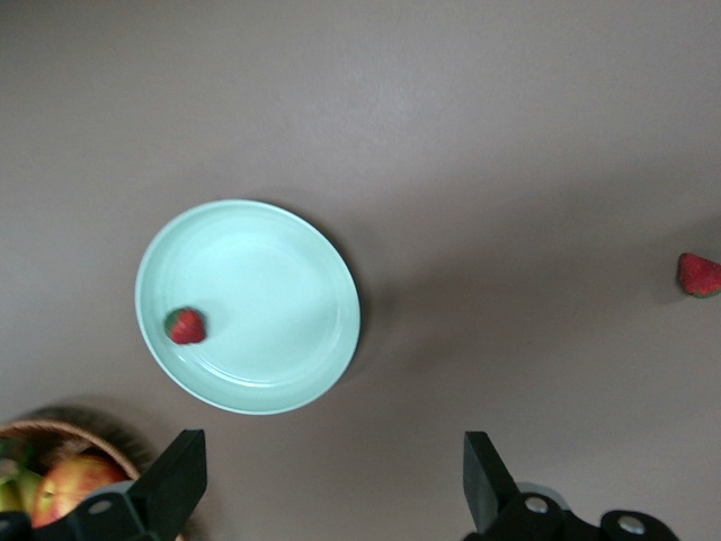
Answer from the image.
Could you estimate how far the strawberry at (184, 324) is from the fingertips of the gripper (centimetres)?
About 26.5 centimetres from the strawberry at (184, 324).
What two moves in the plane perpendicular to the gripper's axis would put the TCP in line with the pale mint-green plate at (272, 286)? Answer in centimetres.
To center the pale mint-green plate at (272, 286) on the tool axis, the gripper moves 7.2 centimetres left and 3.2 centimetres up.
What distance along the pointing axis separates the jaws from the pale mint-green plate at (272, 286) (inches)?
Something like 9.1 inches.
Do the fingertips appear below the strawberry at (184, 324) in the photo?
Yes.
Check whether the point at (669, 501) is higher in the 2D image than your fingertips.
No.
